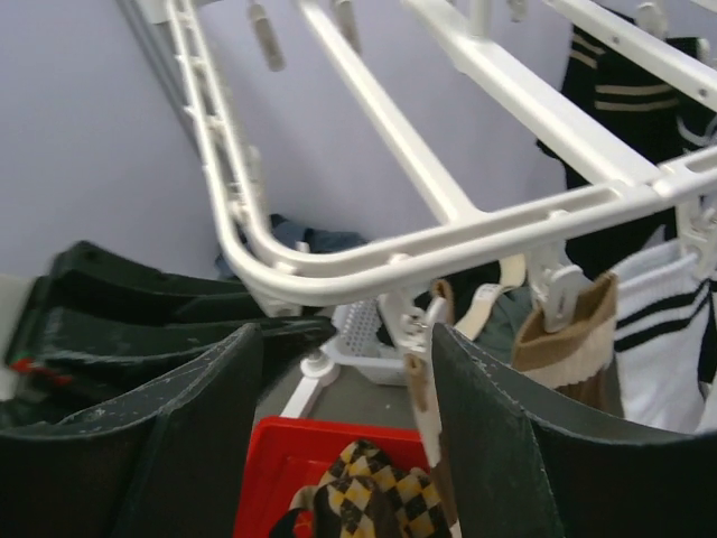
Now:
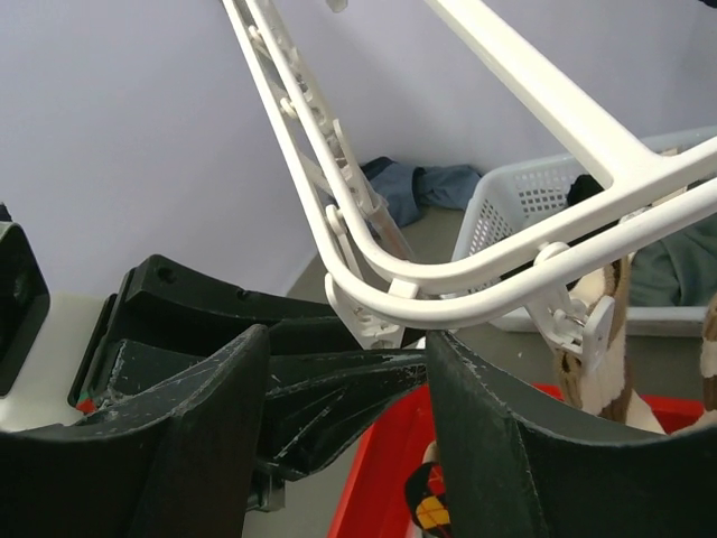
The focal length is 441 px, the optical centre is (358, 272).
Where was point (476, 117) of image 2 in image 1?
[366, 191]
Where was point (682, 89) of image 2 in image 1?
[523, 196]
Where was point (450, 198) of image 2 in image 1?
hidden
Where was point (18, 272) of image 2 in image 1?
moved
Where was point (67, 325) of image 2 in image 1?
out of view
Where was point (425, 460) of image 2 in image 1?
[292, 506]
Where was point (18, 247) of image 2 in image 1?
moved
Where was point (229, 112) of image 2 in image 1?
[125, 144]
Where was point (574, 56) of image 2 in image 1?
[448, 156]
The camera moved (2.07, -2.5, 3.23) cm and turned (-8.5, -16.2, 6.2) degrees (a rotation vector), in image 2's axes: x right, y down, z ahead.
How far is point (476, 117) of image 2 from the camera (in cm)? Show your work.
Match in image 1: (366, 191)
Lens distortion: small
With the camera's turn undone = (366, 191) rotated by (8.5, 16.2, -6.2) degrees = (484, 108)
Disparity in y = 108 - 117 = -9 px, too small to triangulate
Depth: about 74.8 cm
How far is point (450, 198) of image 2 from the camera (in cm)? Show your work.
Match in image 1: hidden, so can't triangulate
Depth: about 81.7 cm
